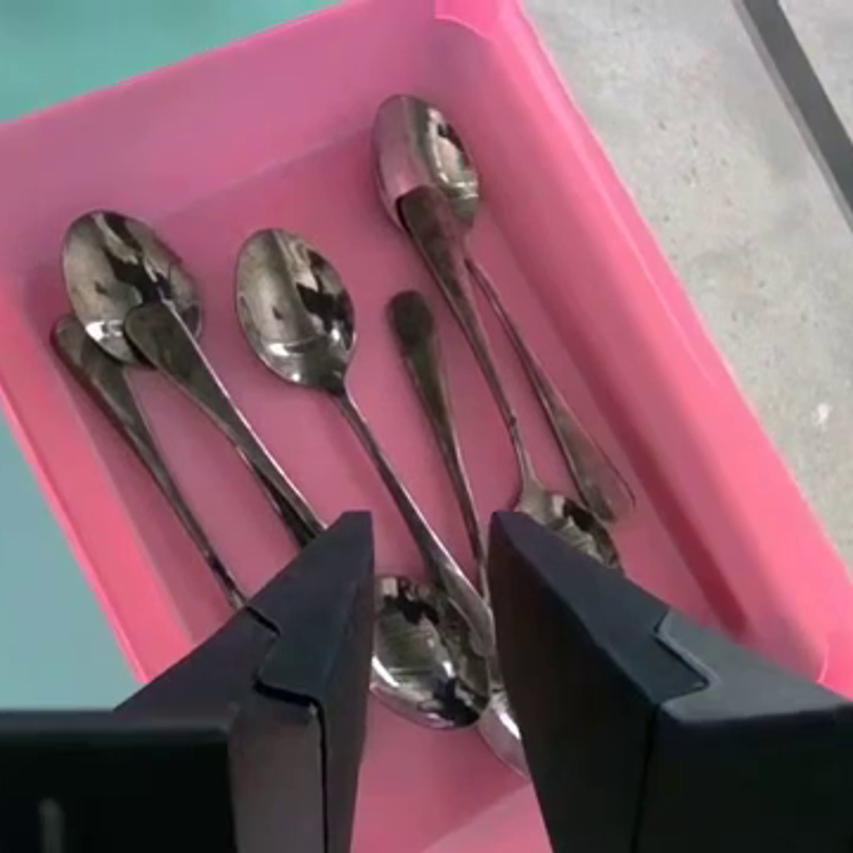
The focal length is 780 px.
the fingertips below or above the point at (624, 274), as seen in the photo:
below
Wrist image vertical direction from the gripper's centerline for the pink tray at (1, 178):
up
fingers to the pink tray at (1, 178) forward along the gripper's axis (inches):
4.9
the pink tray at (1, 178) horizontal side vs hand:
left
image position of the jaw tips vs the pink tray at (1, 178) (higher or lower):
lower
